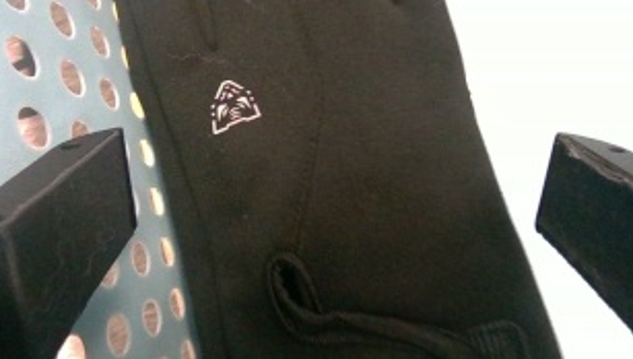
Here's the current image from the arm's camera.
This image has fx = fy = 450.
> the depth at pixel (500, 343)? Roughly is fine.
0.11 m
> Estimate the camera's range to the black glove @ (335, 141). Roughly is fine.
0.11 m
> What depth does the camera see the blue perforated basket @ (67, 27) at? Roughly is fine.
0.11 m
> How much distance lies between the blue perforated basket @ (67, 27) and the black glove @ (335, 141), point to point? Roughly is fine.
0.07 m
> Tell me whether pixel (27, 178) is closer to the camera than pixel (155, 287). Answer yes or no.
yes
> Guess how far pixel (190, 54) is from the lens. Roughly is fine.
0.12 m
